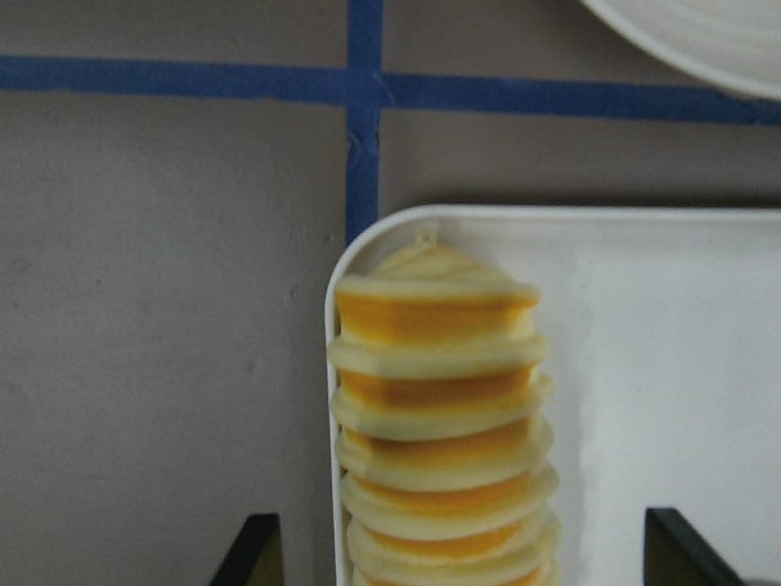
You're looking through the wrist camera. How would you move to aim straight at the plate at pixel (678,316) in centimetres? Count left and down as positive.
[-6.8, -5.3]

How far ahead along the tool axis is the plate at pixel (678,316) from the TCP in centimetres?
2.8

